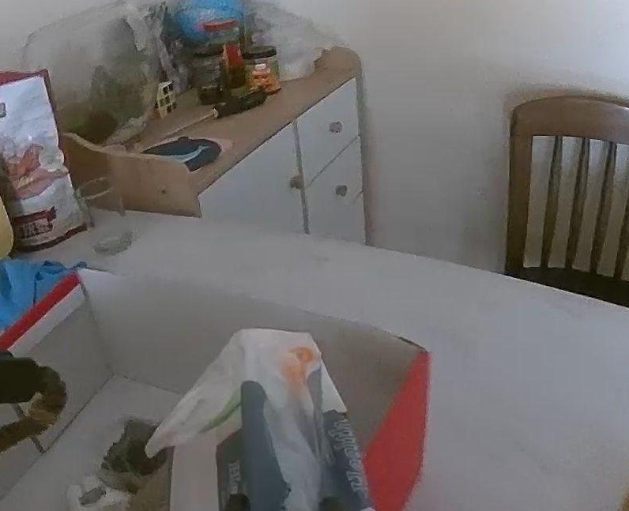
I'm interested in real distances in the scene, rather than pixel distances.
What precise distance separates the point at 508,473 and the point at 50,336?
345mm

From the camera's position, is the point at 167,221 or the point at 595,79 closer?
the point at 167,221

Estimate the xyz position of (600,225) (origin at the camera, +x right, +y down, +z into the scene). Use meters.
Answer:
(0.554, -0.079, 1.056)

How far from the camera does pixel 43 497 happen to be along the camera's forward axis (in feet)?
1.221

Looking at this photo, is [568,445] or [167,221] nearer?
[568,445]

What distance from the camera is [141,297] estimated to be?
0.414 meters

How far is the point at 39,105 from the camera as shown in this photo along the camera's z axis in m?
0.616

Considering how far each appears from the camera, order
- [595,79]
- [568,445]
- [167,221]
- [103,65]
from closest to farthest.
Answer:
[568,445]
[167,221]
[103,65]
[595,79]

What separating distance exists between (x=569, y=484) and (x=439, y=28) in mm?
937

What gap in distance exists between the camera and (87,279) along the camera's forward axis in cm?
43.0

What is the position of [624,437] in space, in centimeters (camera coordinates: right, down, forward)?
(23.3, 12.4, 37.9)

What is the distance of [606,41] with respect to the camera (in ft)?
3.085

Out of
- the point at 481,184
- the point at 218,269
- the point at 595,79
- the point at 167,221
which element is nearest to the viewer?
the point at 218,269

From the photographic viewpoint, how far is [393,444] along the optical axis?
11.54 inches

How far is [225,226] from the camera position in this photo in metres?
0.685

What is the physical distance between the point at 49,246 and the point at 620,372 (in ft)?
2.136

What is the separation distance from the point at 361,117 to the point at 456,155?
0.701 ft

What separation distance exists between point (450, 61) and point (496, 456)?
0.899 m

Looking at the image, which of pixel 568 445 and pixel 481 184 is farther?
pixel 481 184

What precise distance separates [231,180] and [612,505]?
2.050 ft

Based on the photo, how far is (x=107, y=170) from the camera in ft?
2.446

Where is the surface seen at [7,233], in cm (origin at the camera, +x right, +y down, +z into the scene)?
(-36.4, -4.0, 64.0)

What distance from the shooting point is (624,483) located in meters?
0.345
